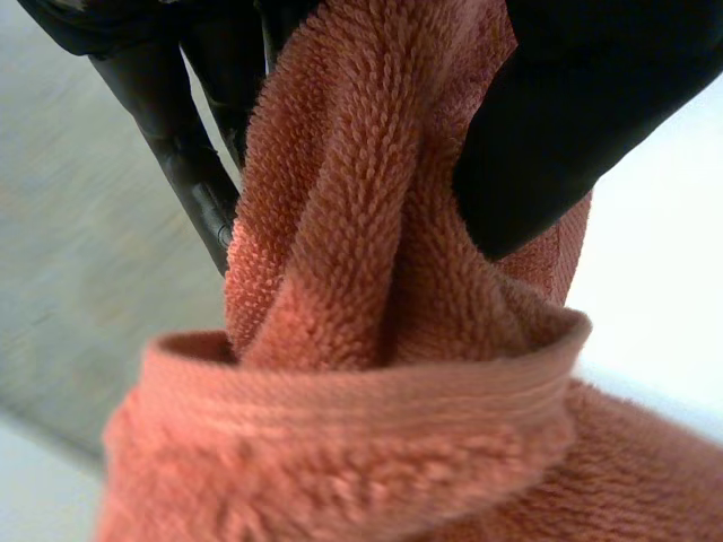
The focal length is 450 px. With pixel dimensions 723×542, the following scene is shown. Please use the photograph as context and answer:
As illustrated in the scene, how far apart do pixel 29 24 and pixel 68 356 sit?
401mm

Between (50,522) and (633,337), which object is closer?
(633,337)

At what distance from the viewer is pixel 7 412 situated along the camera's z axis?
54.9 centimetres

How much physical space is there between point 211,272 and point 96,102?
0.818ft

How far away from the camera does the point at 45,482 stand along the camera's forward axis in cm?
51.2

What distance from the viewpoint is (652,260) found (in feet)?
1.343

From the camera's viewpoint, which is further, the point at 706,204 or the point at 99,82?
the point at 99,82

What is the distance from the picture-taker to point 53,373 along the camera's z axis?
1.822ft

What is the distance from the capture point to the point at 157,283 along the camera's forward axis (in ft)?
1.866

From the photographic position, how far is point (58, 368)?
1.823 ft

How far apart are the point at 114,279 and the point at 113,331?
0.220 ft

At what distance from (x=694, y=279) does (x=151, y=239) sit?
1.900 feet

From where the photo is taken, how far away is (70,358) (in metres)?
0.557

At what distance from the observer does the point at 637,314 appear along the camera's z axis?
0.389m

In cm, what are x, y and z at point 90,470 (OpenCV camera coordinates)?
(-34.5, 24.9, 55.8)

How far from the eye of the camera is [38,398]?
0.555 metres

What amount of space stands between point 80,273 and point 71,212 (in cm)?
7.6

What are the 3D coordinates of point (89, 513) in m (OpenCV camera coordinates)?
(-0.320, 0.280, 0.515)

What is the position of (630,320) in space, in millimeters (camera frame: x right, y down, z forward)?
(239, 40, 391)

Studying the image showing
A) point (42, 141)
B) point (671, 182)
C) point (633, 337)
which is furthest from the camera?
point (42, 141)

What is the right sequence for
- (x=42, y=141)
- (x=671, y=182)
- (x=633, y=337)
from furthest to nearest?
(x=42, y=141) → (x=671, y=182) → (x=633, y=337)

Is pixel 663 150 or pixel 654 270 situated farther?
pixel 663 150

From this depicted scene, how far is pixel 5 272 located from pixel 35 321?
6.8 centimetres
